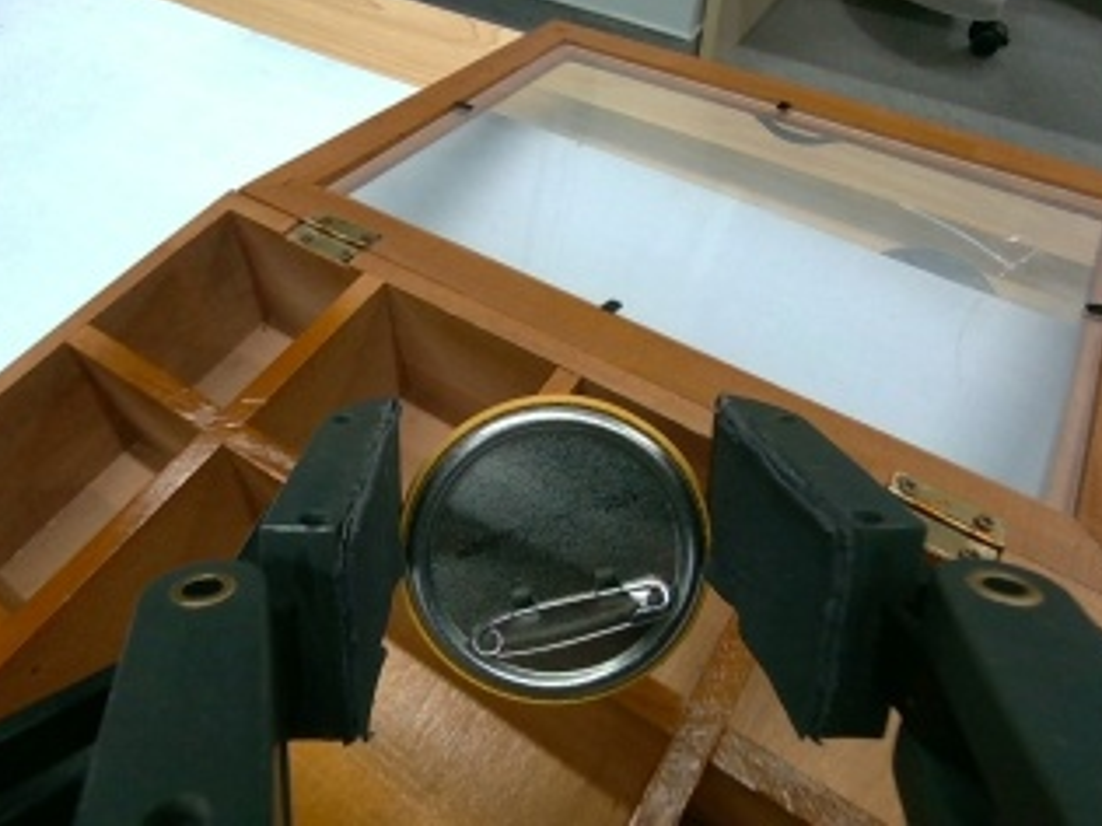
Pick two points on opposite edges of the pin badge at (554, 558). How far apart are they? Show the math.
Real span ~ 3.7 cm
Opposite edges: (554, 397), (554, 701)
Apparent span = 701 - 397 = 304 px
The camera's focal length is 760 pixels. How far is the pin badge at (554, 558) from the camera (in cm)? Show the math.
Depth = focal length * real span / apparent span = 760 * 3.7 / 304 = 9.2 cm
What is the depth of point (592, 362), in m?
0.19
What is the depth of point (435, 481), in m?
0.09
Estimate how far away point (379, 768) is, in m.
0.18
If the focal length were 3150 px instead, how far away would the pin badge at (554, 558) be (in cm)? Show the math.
Depth = focal length * real span / apparent span = 3150 * 3.7 / 304 = 38.3 cm
